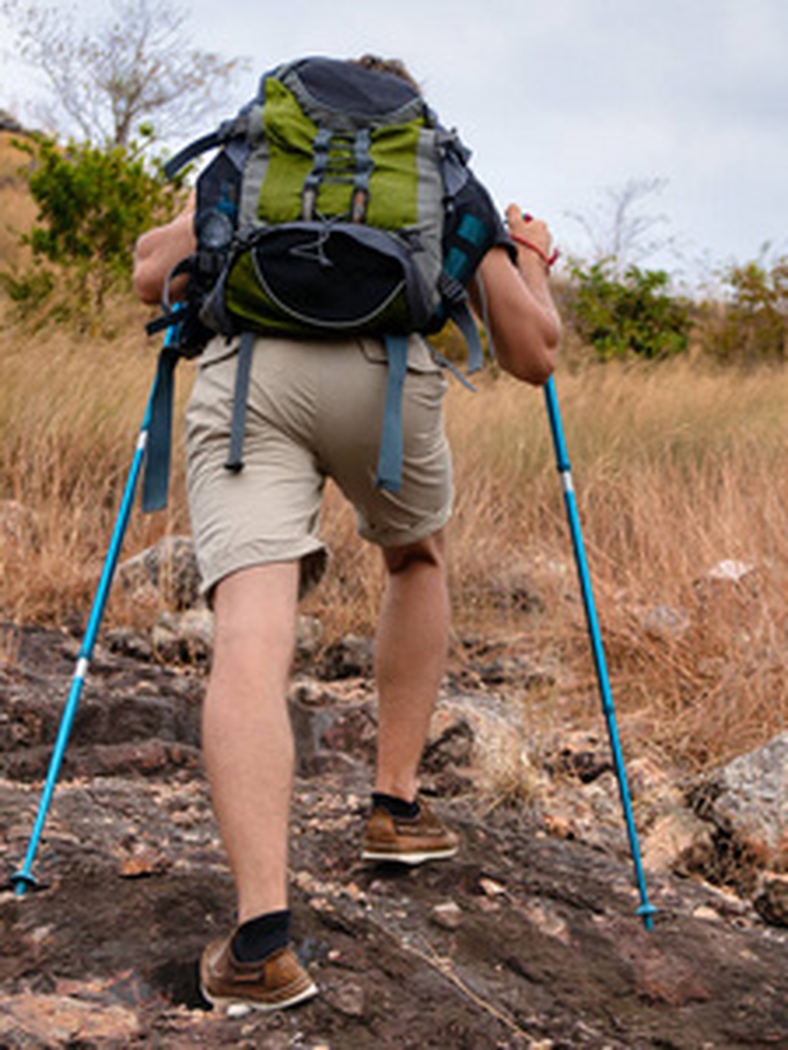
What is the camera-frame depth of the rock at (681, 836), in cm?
418.0
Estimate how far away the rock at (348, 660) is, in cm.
626.6
